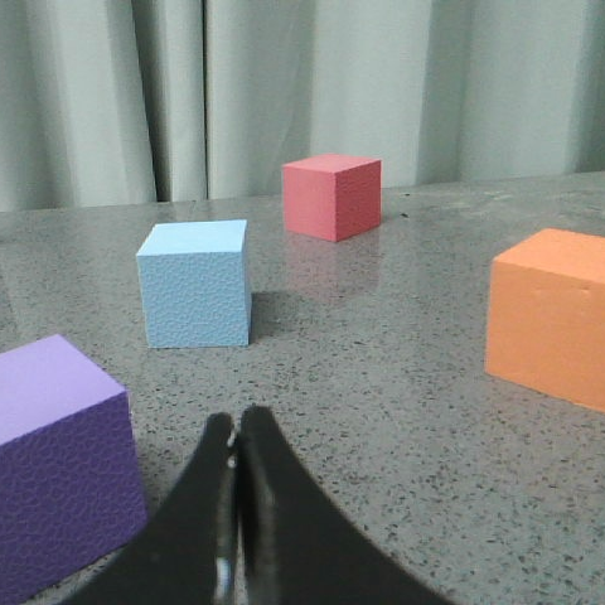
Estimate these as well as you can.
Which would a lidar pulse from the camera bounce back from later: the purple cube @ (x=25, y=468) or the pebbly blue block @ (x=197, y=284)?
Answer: The pebbly blue block
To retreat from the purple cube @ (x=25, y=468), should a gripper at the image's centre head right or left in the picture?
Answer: Right
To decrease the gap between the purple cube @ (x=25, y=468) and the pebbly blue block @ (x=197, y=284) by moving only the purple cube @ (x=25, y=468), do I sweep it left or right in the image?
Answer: Right
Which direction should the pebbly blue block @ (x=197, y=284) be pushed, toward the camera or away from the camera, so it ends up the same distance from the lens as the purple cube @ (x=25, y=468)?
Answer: Toward the camera
